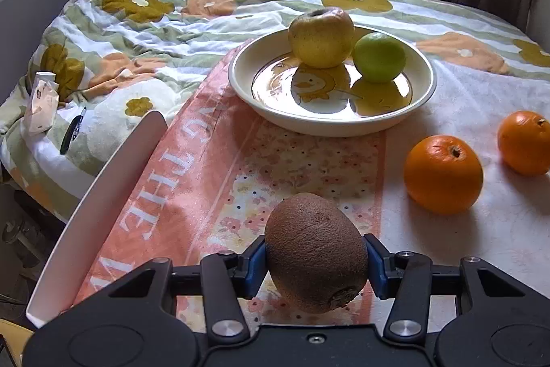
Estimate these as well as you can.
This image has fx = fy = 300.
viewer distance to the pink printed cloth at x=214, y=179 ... 219 millimetres.
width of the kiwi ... 44 millimetres.
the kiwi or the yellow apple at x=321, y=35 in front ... The kiwi.
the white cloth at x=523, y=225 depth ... 189 millimetres.
